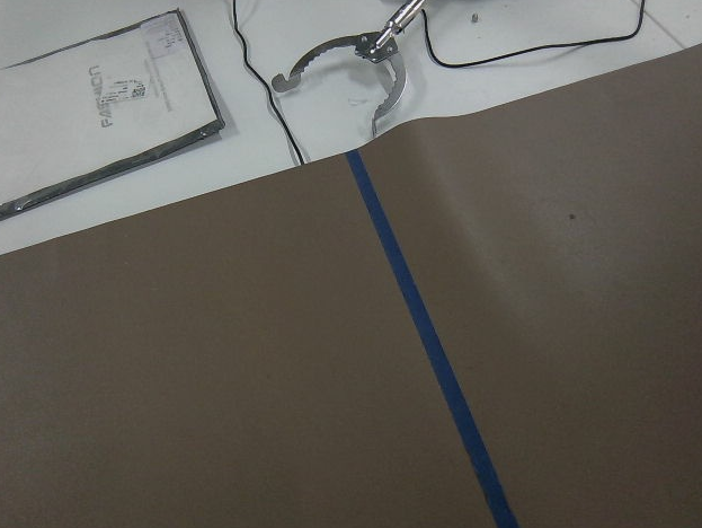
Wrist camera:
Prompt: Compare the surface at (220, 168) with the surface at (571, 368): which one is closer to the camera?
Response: The surface at (571, 368).

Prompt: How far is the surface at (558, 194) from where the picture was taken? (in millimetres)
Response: 361 mm.

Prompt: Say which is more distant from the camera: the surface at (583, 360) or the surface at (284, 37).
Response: The surface at (284, 37).

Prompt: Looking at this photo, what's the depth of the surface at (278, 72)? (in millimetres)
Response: 631 mm.

